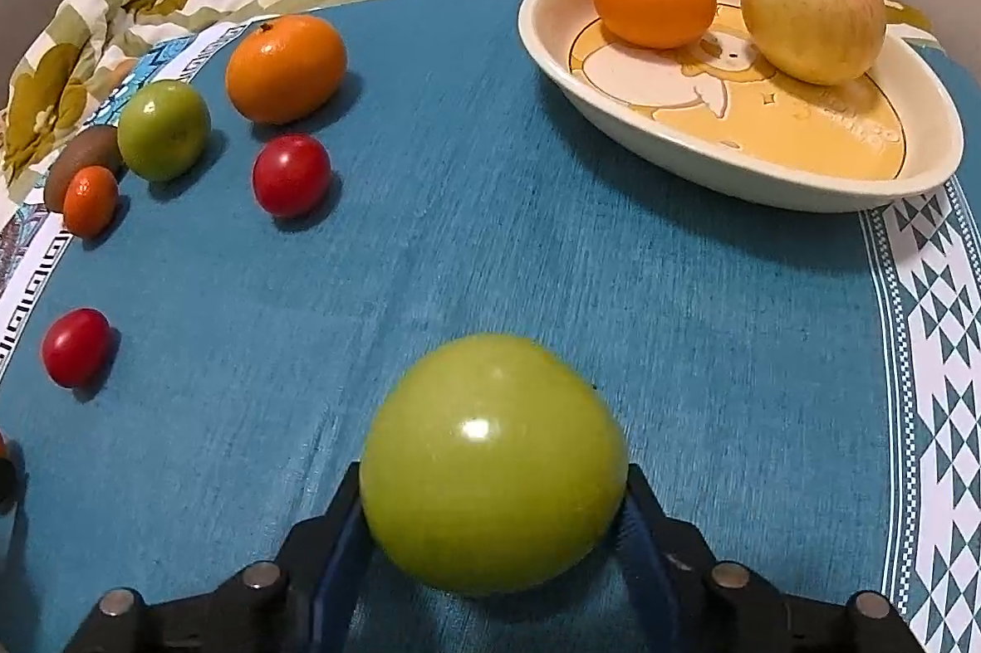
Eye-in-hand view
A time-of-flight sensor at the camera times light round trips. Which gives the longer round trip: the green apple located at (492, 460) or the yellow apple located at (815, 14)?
the yellow apple
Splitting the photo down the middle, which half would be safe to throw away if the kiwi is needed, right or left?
right
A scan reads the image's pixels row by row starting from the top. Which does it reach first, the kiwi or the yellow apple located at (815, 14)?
the yellow apple
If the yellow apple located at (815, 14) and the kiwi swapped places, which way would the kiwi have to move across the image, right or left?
right
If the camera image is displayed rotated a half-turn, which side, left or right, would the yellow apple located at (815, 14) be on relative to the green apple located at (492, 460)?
left
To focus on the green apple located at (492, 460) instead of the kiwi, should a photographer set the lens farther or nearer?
nearer
